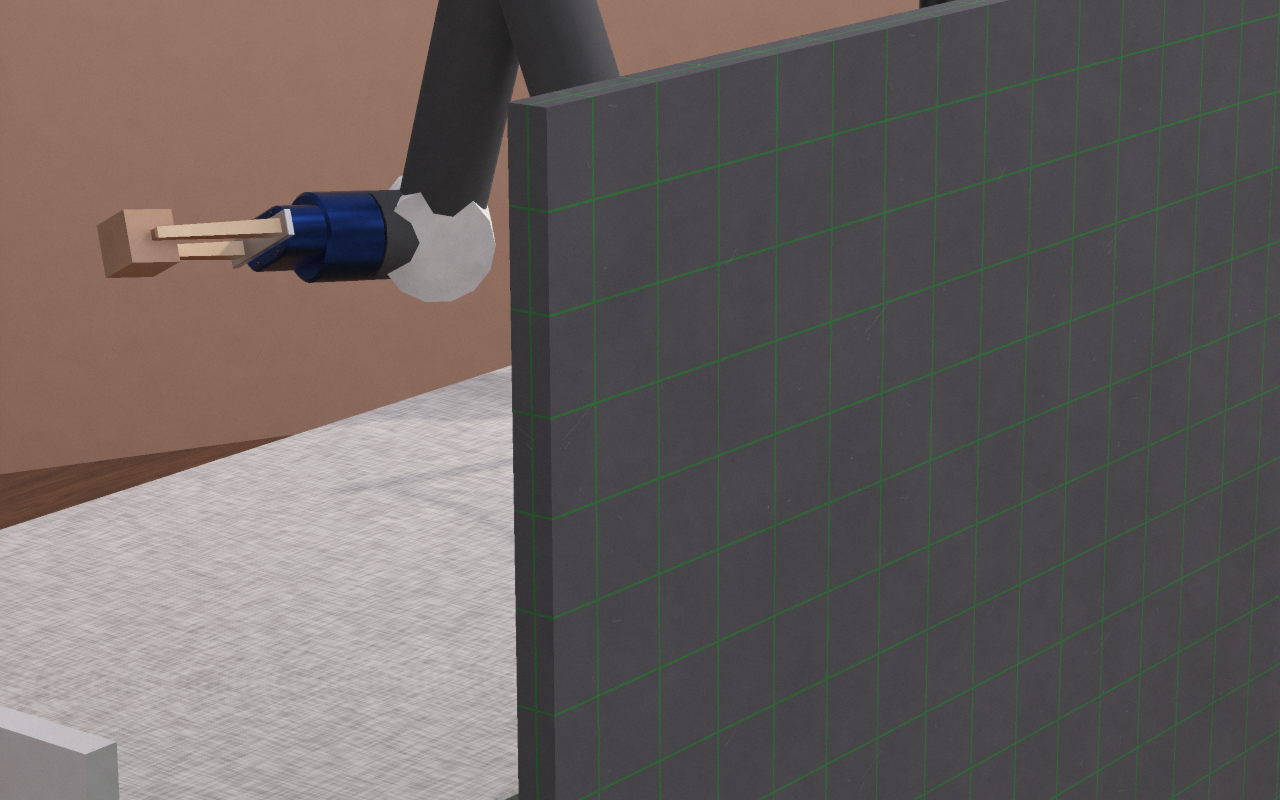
the block at 136,244 observed depth (metres): 2.6
depth at the spot at pixel 414,238 (metres): 2.7
the spot at pixel 92,235 camera distance (metres): 5.3
